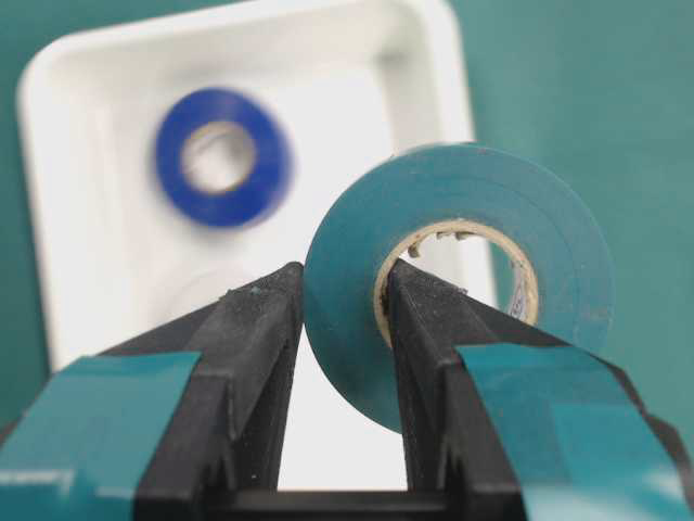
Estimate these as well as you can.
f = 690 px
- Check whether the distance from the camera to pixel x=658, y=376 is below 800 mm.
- Yep
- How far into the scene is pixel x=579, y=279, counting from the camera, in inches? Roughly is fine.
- Roughly 6 in
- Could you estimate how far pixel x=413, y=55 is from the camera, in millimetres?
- Roughly 346 mm
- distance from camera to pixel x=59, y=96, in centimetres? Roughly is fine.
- Roughly 37 cm
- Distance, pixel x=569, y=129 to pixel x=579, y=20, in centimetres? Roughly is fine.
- Roughly 6 cm
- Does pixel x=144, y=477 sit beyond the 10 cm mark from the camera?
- Nope
